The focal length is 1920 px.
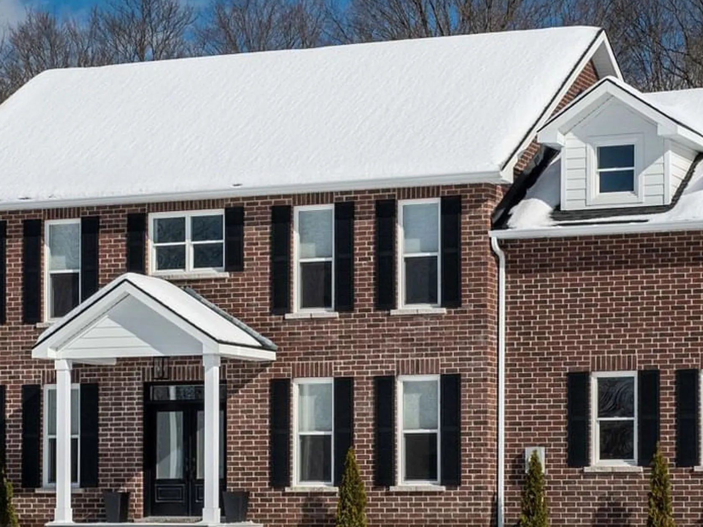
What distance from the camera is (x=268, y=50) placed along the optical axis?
1827 inches

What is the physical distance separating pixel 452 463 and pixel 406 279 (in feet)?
9.15

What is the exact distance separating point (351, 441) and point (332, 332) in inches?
64.5

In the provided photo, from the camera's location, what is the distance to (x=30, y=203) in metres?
30.3

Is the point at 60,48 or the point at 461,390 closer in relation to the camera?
the point at 461,390

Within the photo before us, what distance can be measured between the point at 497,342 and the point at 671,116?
13.6ft

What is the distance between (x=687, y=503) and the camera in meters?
26.5

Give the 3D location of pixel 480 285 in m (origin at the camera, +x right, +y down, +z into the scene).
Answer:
(1.87, 0.32, 27.68)

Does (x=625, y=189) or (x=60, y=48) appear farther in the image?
(x=60, y=48)

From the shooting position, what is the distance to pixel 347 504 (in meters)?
27.9

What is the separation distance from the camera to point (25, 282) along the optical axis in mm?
30446

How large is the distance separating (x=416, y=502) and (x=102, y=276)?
6231 mm

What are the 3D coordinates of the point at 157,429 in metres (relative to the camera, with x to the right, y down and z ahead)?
(-2.99, 2.57, 29.86)

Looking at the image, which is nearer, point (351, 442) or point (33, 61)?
point (351, 442)

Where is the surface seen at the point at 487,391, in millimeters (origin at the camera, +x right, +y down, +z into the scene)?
(1974, 1849, 27733)

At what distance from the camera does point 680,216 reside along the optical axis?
26.9 m

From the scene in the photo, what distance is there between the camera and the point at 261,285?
2914 centimetres

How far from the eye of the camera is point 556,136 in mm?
27774

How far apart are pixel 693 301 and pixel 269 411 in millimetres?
6609

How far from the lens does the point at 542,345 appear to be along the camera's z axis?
27.8 metres

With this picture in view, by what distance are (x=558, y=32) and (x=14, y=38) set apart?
28758 millimetres
